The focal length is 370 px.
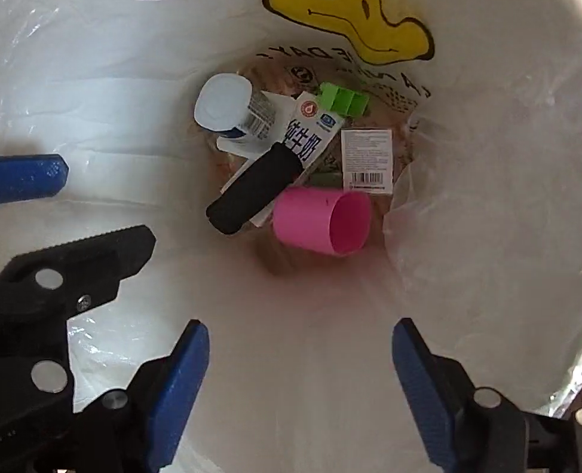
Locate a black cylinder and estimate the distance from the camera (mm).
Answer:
[251,193], 302 mm

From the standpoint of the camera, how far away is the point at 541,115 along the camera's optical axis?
3.32 inches

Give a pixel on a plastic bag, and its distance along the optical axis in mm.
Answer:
[511, 158], 108 mm

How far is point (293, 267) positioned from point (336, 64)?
0.181 m

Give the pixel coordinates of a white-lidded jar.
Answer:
(221,101)

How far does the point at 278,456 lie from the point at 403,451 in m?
0.059

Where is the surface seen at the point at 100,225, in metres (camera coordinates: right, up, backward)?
(-0.113, 0.007, -0.196)

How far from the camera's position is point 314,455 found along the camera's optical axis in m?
0.147

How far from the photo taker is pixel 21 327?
0.064 meters

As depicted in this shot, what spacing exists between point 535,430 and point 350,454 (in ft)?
0.313

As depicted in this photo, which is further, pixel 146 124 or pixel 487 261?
pixel 146 124

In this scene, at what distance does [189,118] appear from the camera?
284 mm

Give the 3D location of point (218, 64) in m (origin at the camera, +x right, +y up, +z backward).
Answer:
(-0.055, 0.130, -0.253)

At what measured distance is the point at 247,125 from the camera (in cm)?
26.5

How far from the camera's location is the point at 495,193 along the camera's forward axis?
4.84 inches

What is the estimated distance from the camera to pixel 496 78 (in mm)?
105

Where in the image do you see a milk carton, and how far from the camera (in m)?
(308, 132), 0.299 m

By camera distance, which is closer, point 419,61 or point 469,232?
point 469,232

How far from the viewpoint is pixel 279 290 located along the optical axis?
11.59 inches

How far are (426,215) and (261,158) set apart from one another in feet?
0.498

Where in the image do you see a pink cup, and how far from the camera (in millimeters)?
(322, 222), 275 millimeters

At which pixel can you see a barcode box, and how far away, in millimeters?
[367, 158], 291 millimeters

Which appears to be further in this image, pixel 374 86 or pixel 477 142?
pixel 374 86
